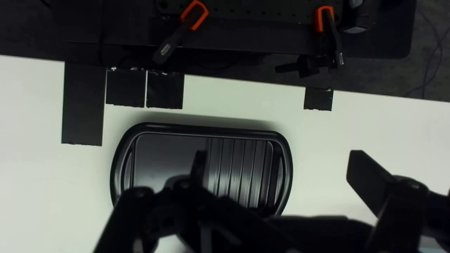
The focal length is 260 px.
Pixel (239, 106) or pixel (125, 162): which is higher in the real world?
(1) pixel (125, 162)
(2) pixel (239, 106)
1
